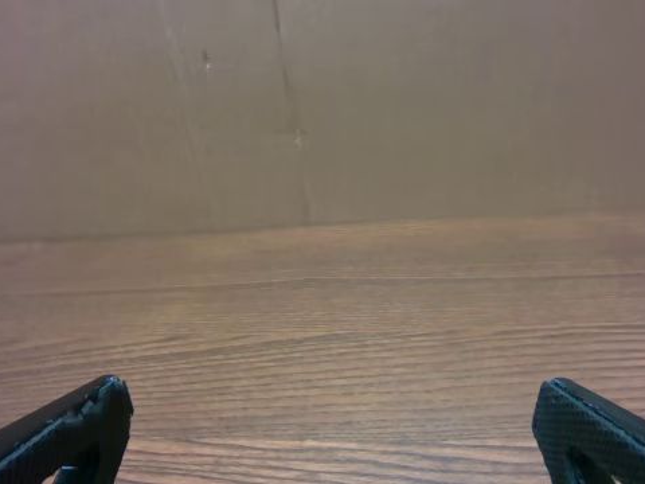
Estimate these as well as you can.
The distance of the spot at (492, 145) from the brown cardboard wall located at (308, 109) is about 24.4 centimetres.
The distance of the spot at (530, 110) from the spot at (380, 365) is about 37.9 centimetres.
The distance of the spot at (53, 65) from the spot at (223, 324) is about 43.5 centimetres.
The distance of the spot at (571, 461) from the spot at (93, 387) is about 9.2 centimetres.
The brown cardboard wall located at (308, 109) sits 56.9 centimetres from the camera.
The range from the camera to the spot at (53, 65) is 58.4 centimetres.
